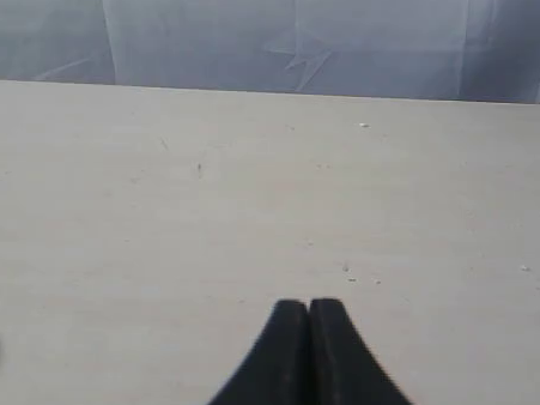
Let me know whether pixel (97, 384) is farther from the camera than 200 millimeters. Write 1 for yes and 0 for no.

1

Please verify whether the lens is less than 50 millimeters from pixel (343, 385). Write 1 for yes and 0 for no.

0

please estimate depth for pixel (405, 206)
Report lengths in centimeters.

48.2 centimeters.

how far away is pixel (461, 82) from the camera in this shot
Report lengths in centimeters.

72.4 centimeters.

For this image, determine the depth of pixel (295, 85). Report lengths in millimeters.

751 millimeters.

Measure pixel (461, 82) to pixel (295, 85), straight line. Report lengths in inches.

8.3 inches.

